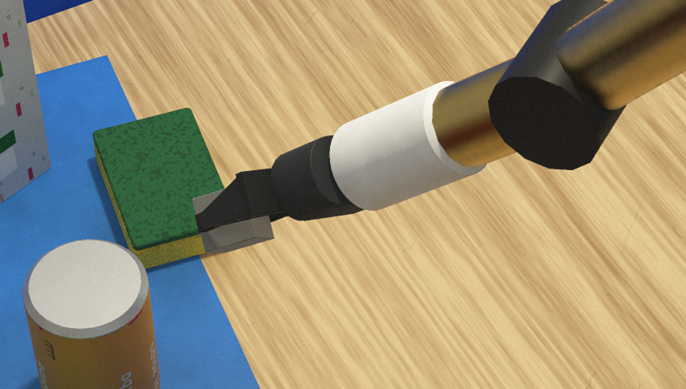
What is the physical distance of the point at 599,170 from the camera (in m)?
1.266

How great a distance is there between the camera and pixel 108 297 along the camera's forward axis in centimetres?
104.9

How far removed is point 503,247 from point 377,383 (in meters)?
0.142

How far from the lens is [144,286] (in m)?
1.058

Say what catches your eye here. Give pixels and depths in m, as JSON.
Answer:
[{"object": "sponge", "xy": [157, 183], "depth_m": 1.217}]

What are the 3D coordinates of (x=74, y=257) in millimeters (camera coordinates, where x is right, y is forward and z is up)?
(-160, 1069, -37)

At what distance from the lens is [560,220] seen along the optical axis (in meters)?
1.236

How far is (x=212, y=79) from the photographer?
1321 millimetres

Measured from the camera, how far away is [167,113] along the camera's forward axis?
4.132ft

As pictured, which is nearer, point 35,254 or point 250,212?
point 250,212

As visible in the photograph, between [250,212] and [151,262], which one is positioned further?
[151,262]

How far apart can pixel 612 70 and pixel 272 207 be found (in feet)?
0.738

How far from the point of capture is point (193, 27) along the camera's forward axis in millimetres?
1356

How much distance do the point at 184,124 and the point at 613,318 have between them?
0.325m

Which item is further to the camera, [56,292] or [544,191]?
[544,191]

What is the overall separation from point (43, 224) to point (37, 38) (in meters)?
0.184

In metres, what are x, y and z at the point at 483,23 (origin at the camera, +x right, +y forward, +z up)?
(0.107, 1.362, 0.130)

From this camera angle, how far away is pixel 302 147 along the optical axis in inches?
36.17
